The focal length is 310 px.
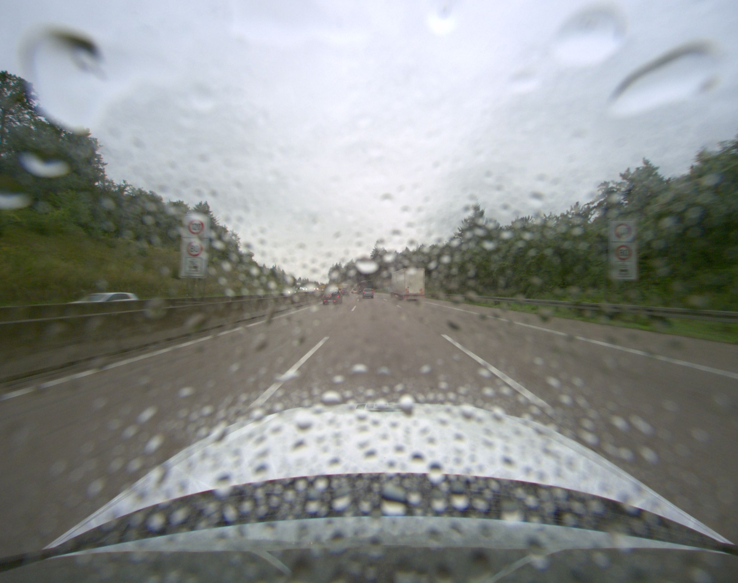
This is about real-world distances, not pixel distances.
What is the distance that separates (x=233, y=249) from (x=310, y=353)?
9457 mm

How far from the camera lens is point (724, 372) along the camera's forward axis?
16.5 ft

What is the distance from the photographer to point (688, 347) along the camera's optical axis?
7.12 metres

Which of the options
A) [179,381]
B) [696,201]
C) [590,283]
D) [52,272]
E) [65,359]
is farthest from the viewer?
[52,272]

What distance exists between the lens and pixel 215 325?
13.3 meters

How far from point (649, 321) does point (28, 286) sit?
141 ft

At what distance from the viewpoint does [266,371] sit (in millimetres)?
5991

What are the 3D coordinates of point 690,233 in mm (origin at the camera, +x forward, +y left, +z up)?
(13849, -15023, 2661)

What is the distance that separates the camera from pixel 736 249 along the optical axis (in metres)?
13.1

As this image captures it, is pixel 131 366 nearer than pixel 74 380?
No

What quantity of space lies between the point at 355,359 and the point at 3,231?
46177 millimetres

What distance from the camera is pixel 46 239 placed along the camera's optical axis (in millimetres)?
38163

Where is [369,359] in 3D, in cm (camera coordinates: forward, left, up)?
(676, -3, -147)

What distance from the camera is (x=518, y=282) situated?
31.1m

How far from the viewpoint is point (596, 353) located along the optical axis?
6819 mm

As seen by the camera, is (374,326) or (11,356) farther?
(374,326)

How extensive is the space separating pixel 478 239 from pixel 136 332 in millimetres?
53395

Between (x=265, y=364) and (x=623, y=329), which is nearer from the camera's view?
(x=265, y=364)

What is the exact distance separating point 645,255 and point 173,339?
22.9 metres

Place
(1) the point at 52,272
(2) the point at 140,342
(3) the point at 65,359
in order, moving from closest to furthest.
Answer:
1. (3) the point at 65,359
2. (2) the point at 140,342
3. (1) the point at 52,272

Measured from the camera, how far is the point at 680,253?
15022 millimetres

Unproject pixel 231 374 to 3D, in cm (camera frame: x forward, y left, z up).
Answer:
(583, 258, -153)

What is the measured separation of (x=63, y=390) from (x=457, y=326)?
11.0m
